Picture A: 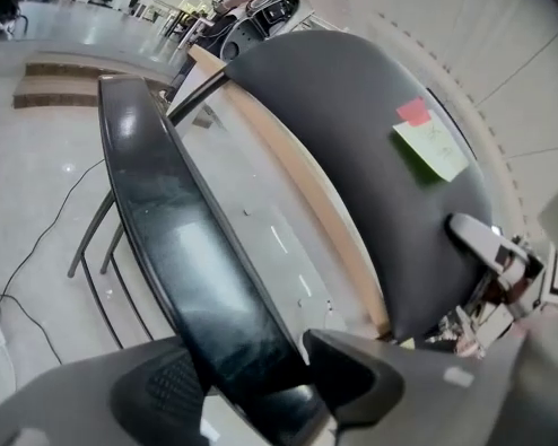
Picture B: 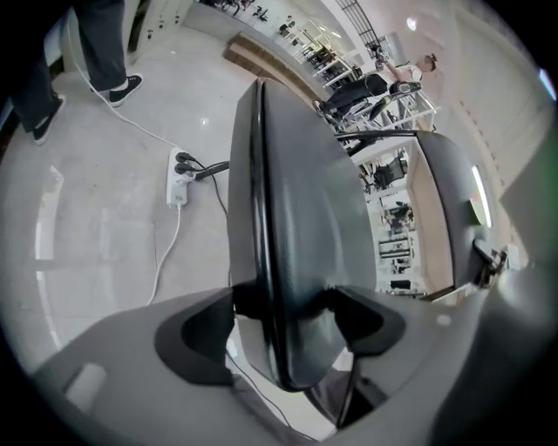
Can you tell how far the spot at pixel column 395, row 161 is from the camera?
196.1 cm
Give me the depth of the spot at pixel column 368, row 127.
164.5 cm
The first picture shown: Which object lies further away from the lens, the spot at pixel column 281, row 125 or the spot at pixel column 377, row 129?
The spot at pixel column 281, row 125
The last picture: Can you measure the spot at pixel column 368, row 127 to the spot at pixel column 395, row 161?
95.9 cm
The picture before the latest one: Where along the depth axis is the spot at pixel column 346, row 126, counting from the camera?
18.2 cm
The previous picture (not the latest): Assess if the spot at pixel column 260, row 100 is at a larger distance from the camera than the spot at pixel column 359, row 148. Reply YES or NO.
YES
